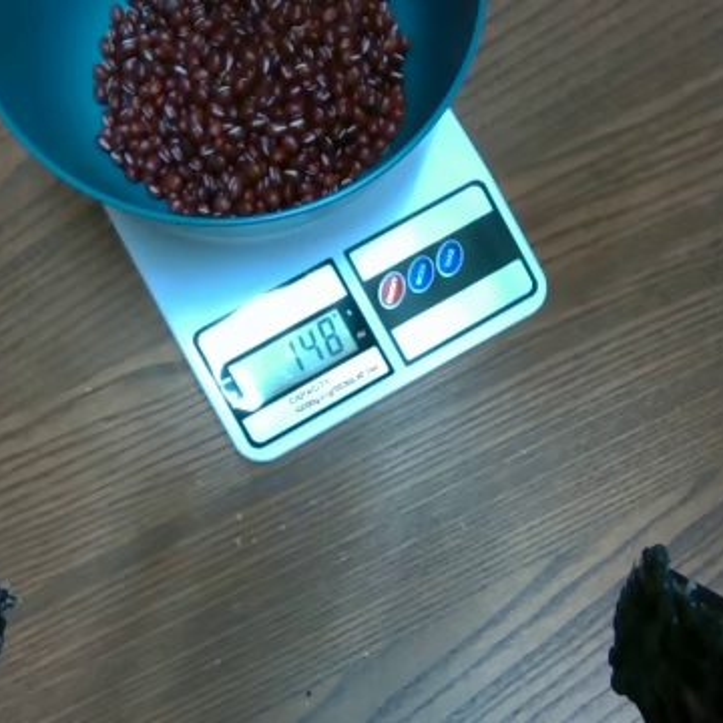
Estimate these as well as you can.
(1) What 3D move, in the hand's own frame, puts the fingertips on the blue bowl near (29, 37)? Use a full sentence.
Solution: The end effector reaches the blue bowl with its fingertips after moving 10.2 cm left, 7.5 cm up and 18.5 cm forward.
(2) By how much should the gripper move forward to bring its tips level with the white scale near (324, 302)? Use a full sentence.
Solution: For the fingertips to be even with the white scale, the arm must advance 18.9 cm.
(3) How far away is the display from the hand's fingertips? Use a full sentence.
Solution: The display is located 18.7 cm from the end effector's fingertips.
(4) Is the gripper's aim off the white scale by no more than 1 cm?
Solution: No
